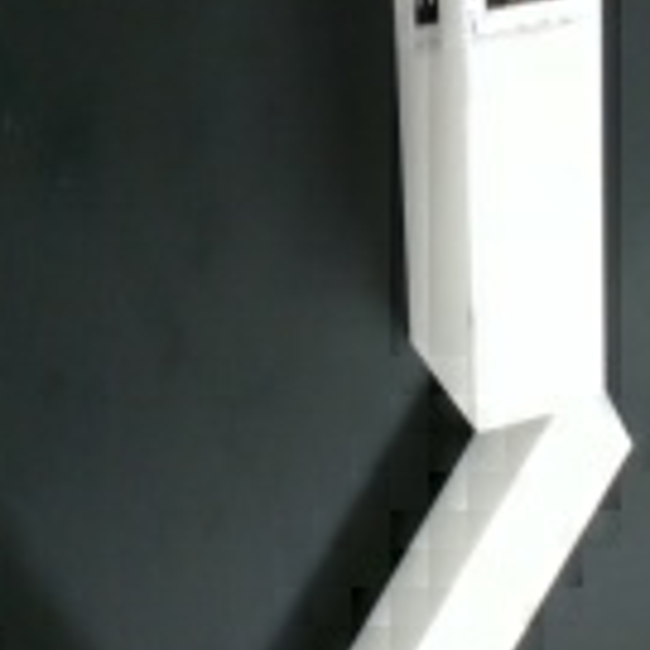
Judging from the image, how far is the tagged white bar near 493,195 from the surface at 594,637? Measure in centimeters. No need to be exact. 12 centimeters
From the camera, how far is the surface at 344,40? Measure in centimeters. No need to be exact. 21 centimeters
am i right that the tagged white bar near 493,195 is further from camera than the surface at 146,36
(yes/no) No
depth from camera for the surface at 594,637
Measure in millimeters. 244 millimeters
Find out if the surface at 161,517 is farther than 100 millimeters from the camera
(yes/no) Yes
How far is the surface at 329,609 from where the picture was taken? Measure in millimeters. 228 millimeters
